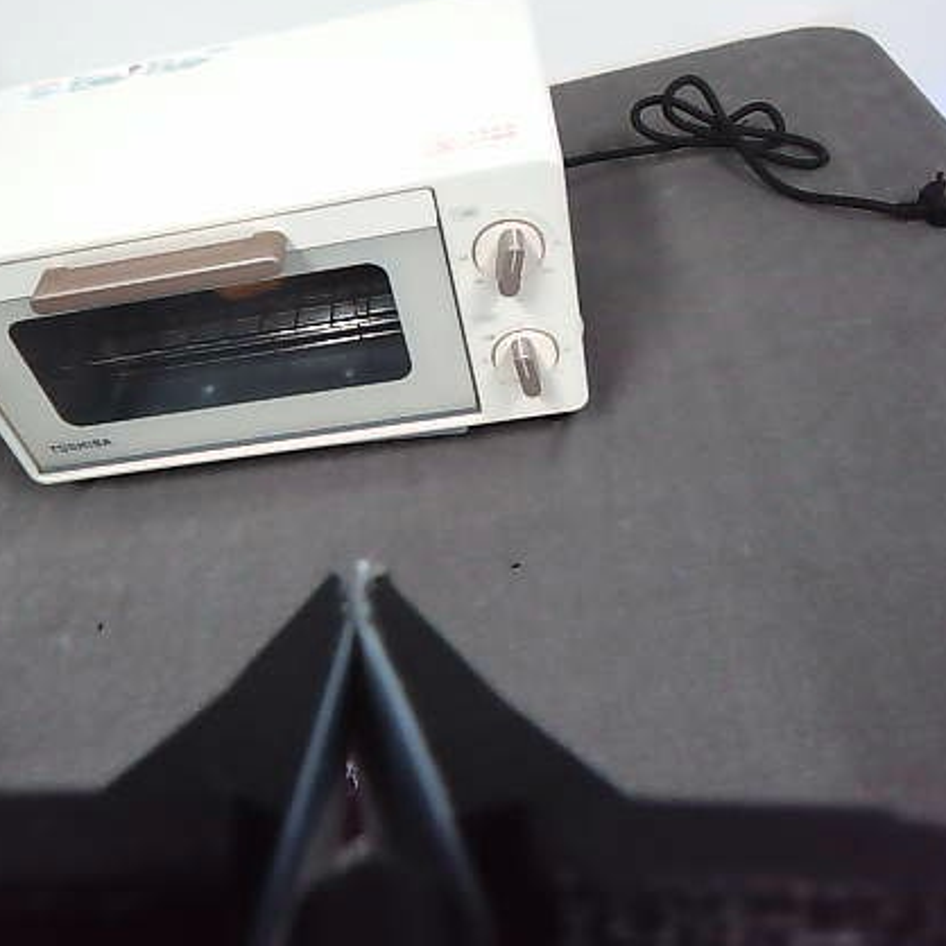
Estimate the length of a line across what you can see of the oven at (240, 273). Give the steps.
True size ≈ 26.4 cm
Endpoints: (194, 50), (277, 451)
Apparent size = √((277 − 194)² + (451 − 50)²) = 409 px
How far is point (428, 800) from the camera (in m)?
0.084
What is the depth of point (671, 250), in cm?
73.9
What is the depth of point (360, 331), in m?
0.581
